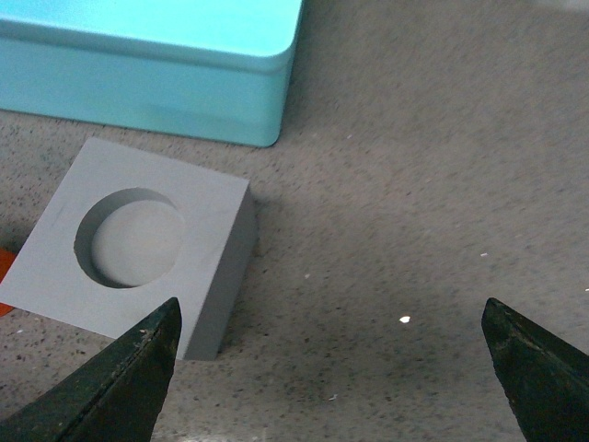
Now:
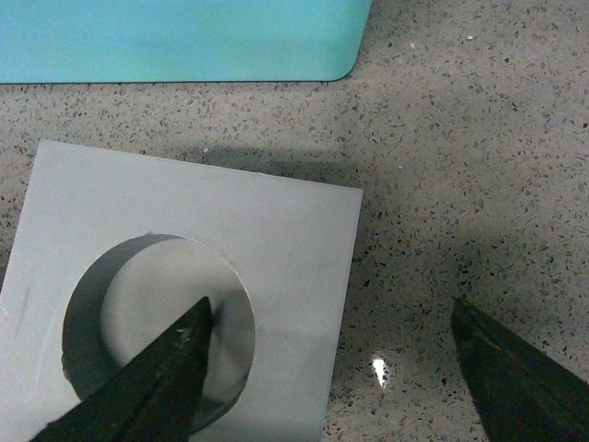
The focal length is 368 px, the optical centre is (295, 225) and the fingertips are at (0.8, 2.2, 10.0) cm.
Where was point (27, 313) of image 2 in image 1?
[60, 217]
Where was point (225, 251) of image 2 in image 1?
[176, 200]
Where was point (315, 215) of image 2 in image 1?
[224, 189]
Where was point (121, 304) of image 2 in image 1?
[110, 230]
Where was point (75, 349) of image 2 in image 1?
[81, 245]
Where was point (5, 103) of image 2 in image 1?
[41, 128]
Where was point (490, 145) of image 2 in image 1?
[352, 197]
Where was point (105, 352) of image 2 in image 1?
[91, 257]
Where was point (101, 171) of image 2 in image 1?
[118, 156]
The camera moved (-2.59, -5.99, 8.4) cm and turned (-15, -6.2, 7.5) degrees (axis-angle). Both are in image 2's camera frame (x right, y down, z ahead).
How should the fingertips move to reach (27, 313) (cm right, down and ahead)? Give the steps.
Same point in image 1: (60, 217)
Lens distortion: small
Corrected for the turn = (60, 217) rotated by (15, 6.2, -7.5) degrees = (102, 149)
Disparity in y = 149 − 313 = -164 px
Pixels from centre = 149 − 225 = -76 px
Depth = (focal length × move down − pixels from centre × move ahead) ÷ disparity = (368 × (-5.99) − (-76) × 8.4) ÷ (-164) = (-2204.32 − (-638.4)) ÷ (-164) = -1565.92 ÷ (-164) = 9.5 cm
Right of the camera = (x − centre x) × depth ÷ focal length = (27 − 295) × 9.5 ÷ 368 = -6.9 cm
Down from the camera = (y − centre y) × depth ÷ focal length = (313 − 225) × 9.5 ÷ 368 = 2.3 cm
From the fingertips = (right, down, depth) − fingertips = (-6.9, 2.3, 9.5) − (0.8, 2.2, 10.0) = (-7.7, 0.1, -0.5) cm
Between the fingers? no
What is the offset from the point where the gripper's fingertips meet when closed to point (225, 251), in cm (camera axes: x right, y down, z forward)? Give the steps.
Same point in image 1: (176, 200)
Lens distortion: small
Corrected for the turn = (176, 200) rotated by (15, 6.2, -7.5) degrees = (206, 115)
Disparity in y = 115 − 251 = -136 px
Pixels from centre = 115 − 225 = -110 px
Depth = (focal length × move down − pixels from centre × move ahead) ÷ disparity = (368 × (-5.99) − (-110) × 8.4) ÷ (-136) = (-2204.32 − (-924)) ÷ (-136) = -1280.32 ÷ (-136) = 9.4 cm
Right of the camera = (x − centre x) × depth ÷ focal length = (225 − 295) × 9.4 ÷ 368 = -1.8 cm
Down from the camera = (y − centre y) × depth ÷ focal length = (251 − 225) × 9.4 ÷ 368 = 0.7 cm
From the fingertips = (right, down, depth) − fingertips = (-1.8, 0.7, 9.4) − (0.8, 2.2, 10.0) = (-2.6, -1.5, -0.6) cm
Between the fingers? maybe
